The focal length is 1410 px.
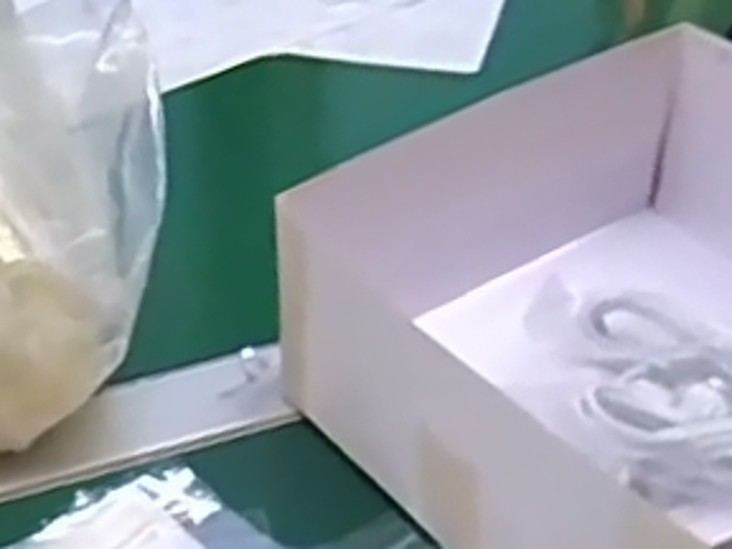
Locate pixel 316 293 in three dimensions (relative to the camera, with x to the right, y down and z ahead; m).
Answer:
(-0.018, 0.007, 0.502)

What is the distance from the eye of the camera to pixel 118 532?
0.491m

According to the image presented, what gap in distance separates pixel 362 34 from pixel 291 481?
1.113ft

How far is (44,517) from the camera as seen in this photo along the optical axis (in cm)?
49.8

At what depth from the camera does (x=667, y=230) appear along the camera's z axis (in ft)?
2.171

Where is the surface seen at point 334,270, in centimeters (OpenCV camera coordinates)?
(-1.1, -0.1, 48.4)

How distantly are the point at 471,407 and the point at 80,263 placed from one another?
0.147 meters

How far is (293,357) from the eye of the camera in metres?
0.539

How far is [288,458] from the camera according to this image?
1.761ft

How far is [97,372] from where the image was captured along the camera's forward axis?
1.701 ft

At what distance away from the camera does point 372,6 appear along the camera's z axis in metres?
0.820

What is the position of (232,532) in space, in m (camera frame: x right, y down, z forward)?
(-0.048, 0.093, 0.507)

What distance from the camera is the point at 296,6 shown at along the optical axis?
2.693 ft

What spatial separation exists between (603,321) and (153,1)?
0.377 metres

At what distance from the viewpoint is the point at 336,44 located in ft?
2.587
